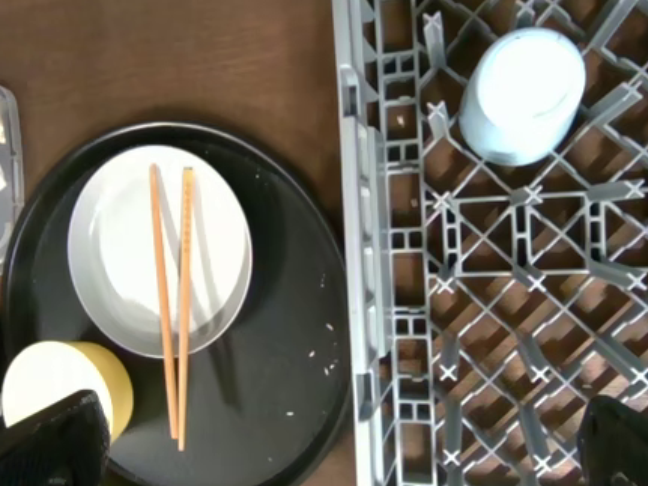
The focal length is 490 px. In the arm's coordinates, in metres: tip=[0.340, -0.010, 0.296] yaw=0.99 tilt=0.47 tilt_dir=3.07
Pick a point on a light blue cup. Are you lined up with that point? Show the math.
Light blue cup: pixel (525, 88)
Going straight down, the gripper lands at: (429, 278)
Error right in the image ≈ 0.057 m
Error up in the image ≈ 0.115 m
Image right, in the arm's axes = (cos(yaw), sin(yaw)) = (cos(0.99), sin(0.99)) = (0.549, 0.836)
Image up, in the arm's axes = (-sin(yaw), cos(yaw)) = (-0.836, 0.549)
Move = error right × image right + error up × image up = 0.057 × (0.549, 0.836) + 0.115 × (-0.836, 0.549) = (-0.065, 0.111) m
New position = tip + move = (0.340, -0.010) + (-0.065, 0.111) = (0.275, 0.101) m
Length of the move = √((-0.065)² + 0.111²) = 0.129 m
Lined up (within 0.02 m)? 0.129 ≥ 0.02, so no
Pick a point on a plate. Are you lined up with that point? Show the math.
Plate: pixel (110, 250)
Going straight down, the gripper lands at: (429, 278)
Error right in the image ≈ -0.298 m
Error up in the image ≈ 0.016 m
Image right, in the arm's axes = (cos(yaw), sin(yaw)) = (cos(0.99), sin(0.99)) = (0.549, 0.836)
Image up, in the arm's axes = (-sin(yaw), cos(yaw)) = (-0.836, 0.549)
Move = error right × image right + error up × image up = -0.298 × (0.549, 0.836) + 0.016 × (-0.836, 0.549) = (-0.177, -0.240) m
New position = tip + move = (0.340, -0.010) + (-0.177, -0.240) = (0.163, -0.250) m
Length of the move = √((-0.177)² + (-0.240)²) = 0.298 m
Lined up (within 0.02 m)? 0.298 ≥ 0.02, so no
